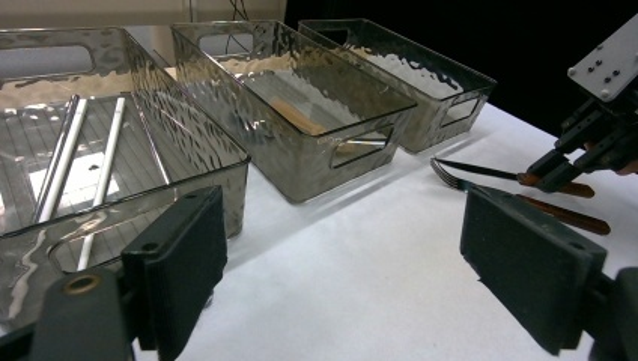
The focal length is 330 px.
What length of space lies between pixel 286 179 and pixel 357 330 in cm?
13.7

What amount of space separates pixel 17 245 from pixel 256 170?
19.9cm

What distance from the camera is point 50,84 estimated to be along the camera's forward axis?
1.109 ft

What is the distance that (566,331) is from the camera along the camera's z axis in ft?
0.219

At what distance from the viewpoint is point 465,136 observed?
470 mm

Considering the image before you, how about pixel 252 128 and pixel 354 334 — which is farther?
pixel 252 128

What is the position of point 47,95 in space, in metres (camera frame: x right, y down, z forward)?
(-0.286, -0.090, 0.341)

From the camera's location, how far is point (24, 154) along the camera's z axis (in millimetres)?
284

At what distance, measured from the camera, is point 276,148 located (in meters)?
0.288

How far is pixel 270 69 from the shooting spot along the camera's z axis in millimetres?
504

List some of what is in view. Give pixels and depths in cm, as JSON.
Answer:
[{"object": "fork", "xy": [452, 176], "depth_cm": 37.3}, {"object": "held knife", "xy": [482, 170], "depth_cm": 38.5}]

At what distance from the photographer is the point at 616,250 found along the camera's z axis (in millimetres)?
339

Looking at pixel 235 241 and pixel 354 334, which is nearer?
pixel 354 334

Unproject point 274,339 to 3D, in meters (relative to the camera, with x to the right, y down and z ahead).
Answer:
(-0.028, 0.102, 0.209)

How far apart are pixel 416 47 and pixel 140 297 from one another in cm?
54.3

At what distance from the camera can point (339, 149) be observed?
0.320 meters

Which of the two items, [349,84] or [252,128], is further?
[349,84]

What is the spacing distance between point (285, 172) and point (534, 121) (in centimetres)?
73.8
